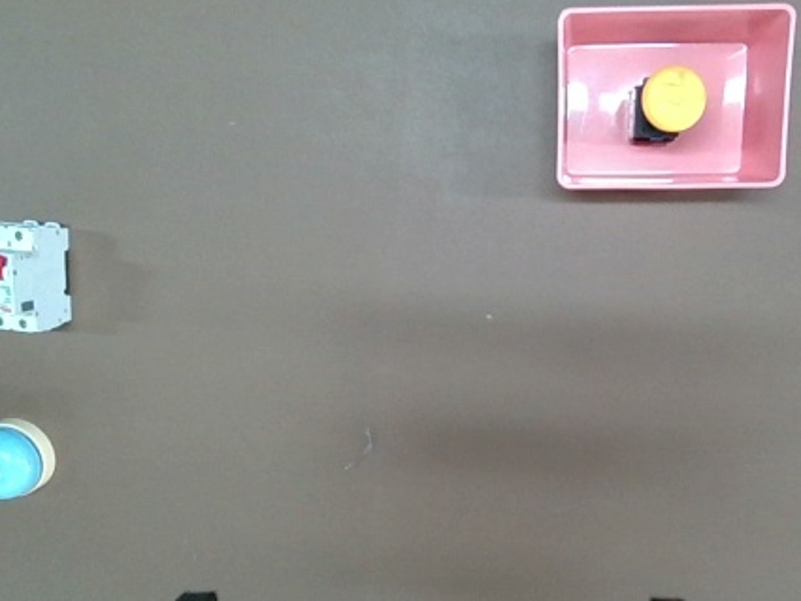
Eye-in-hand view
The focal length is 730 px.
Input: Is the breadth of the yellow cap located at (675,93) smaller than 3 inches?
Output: Yes
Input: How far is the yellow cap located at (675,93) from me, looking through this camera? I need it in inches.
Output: The camera is 17.4 inches from the yellow cap located at (675,93).
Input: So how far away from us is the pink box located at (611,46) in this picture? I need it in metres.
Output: 0.506 metres, roughly.
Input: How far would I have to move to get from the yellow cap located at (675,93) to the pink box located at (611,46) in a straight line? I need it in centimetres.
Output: Just about 9.0 centimetres.
